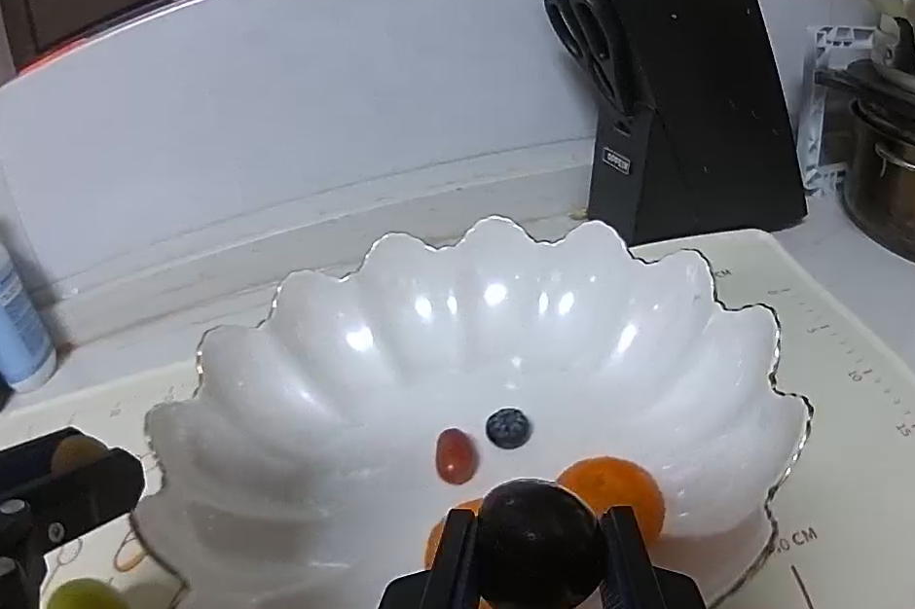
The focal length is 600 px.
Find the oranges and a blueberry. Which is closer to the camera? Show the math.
Oranges: at (618, 483), depth ≈ 22.4 cm
Blueberry: at (508, 427), depth ≈ 28.8 cm
Depths: 22.4 < 28.8
Closer: oranges
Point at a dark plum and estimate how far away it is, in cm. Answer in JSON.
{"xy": [542, 551], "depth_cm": 10.6}
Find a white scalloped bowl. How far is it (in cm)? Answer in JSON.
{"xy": [336, 380], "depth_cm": 32.8}
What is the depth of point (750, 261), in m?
0.43
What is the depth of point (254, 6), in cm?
35.2
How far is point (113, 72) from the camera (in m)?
0.34
